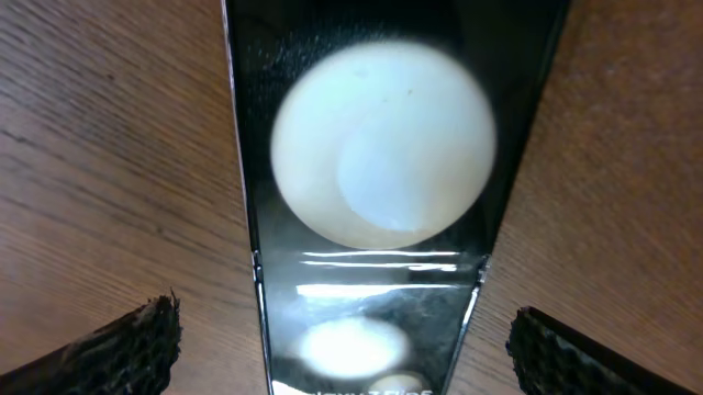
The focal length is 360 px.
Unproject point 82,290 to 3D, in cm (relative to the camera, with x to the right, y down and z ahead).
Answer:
(-9.2, 3.2, 12.1)

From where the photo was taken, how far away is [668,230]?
0.395ft

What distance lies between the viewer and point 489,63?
8.8 cm

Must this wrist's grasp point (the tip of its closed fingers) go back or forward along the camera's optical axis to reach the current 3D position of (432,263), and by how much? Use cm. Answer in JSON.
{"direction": "forward", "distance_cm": 2.2}

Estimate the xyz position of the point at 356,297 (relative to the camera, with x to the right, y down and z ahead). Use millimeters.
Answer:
(2, 34, 123)

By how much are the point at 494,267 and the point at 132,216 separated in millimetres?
120

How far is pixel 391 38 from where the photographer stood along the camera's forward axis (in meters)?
0.084

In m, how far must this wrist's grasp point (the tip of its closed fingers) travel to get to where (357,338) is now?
0.041

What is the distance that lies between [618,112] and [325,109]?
0.272 feet

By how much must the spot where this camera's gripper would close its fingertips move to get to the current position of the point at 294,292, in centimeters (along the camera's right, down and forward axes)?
(-1.8, -0.2, 2.6)

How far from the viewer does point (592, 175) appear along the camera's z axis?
109mm

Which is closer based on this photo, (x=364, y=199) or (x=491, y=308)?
(x=364, y=199)

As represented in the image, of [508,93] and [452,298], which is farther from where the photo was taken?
[452,298]

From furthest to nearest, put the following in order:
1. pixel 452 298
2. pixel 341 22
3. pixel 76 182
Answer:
1. pixel 452 298
2. pixel 76 182
3. pixel 341 22

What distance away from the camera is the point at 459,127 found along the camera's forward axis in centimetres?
9.5

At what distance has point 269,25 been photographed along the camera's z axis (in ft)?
0.272

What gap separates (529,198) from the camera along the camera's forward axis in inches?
4.41

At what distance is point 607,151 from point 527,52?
0.044 meters

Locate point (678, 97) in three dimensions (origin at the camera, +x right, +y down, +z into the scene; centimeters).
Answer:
(9.1, -2.8, 9.9)

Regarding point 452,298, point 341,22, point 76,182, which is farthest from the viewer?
point 452,298

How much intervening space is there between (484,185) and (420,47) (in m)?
0.044

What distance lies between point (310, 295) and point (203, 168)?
54 millimetres

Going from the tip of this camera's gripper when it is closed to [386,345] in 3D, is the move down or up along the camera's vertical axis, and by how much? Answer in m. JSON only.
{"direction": "down", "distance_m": 0.022}

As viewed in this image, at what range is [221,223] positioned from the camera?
0.111m

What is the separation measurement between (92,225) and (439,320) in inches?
4.73

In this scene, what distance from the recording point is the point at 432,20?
0.271 ft

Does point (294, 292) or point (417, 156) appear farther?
point (294, 292)
